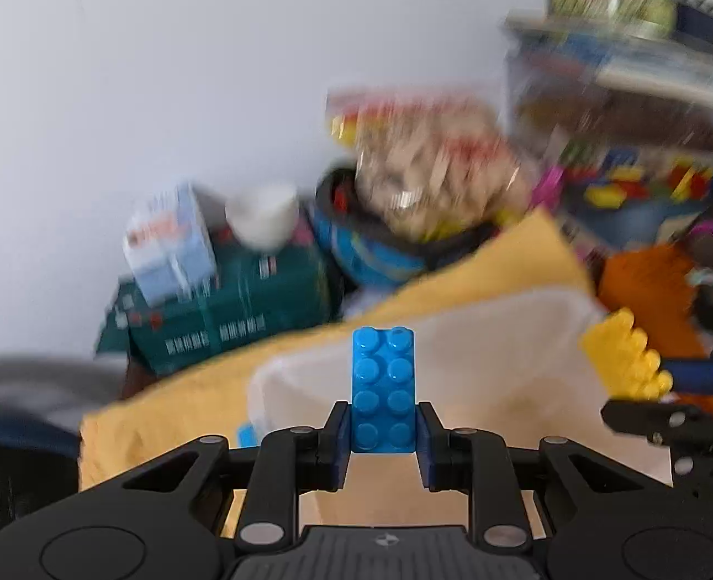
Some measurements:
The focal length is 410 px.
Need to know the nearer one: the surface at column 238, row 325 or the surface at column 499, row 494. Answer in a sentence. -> The surface at column 499, row 494 is closest.
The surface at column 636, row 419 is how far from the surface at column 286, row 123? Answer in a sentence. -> I get 55.1cm.
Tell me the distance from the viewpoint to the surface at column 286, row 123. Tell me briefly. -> Roughly 55.0cm from the viewpoint.
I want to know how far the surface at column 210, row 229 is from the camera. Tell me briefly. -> 60.3cm.
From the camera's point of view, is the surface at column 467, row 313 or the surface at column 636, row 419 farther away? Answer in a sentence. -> The surface at column 467, row 313 lies farther out.
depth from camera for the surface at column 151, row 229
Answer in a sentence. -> The depth is 43.3cm.
